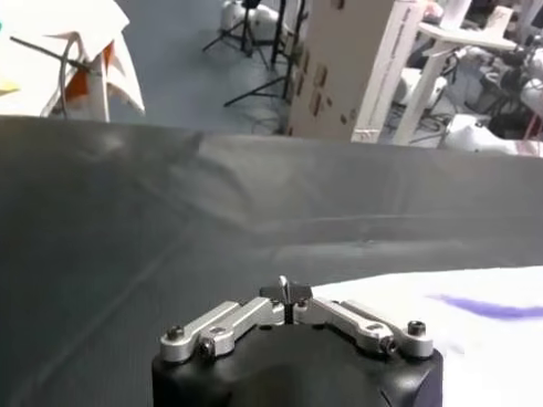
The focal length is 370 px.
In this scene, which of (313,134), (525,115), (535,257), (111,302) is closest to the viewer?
(111,302)

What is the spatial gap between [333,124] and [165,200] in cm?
121.0

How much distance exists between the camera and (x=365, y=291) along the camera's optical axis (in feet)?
0.934

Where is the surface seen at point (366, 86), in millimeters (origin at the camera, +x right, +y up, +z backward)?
(313, 384, -1196)

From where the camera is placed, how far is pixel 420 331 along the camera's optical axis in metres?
0.158

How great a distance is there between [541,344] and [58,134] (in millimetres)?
477

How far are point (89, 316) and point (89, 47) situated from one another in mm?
541

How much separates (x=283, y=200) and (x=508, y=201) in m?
0.285

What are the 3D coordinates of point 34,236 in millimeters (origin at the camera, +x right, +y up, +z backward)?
(-180, -25, -273)

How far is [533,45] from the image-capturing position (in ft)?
4.730

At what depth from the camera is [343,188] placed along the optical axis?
15.52 inches

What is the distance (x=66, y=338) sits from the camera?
219mm

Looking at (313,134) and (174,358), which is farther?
(313,134)

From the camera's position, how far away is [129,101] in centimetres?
96.8

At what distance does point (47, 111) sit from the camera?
0.456 m

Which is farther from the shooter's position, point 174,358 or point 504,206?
point 504,206

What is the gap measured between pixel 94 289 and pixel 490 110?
2597mm

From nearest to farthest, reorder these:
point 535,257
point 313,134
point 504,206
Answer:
point 535,257 < point 504,206 < point 313,134

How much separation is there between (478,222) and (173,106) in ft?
6.612

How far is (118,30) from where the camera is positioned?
762mm

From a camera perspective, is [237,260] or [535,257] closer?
[237,260]

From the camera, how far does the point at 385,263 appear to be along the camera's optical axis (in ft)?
1.044

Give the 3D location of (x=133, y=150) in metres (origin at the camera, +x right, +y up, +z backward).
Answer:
(-0.144, 0.055, -0.377)
